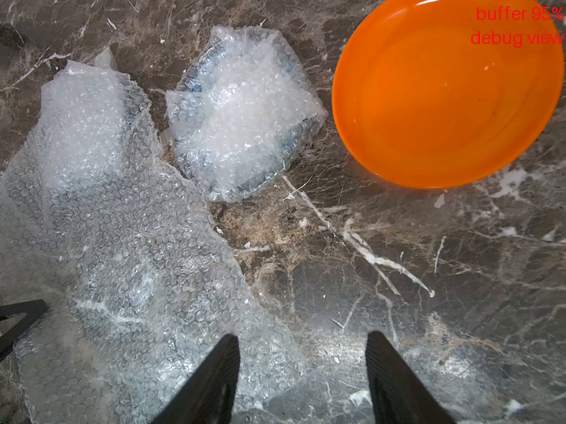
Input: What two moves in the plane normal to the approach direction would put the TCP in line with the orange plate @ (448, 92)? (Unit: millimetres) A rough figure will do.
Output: 116 mm to the right and 82 mm up
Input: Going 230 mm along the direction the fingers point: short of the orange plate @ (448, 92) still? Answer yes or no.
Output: no
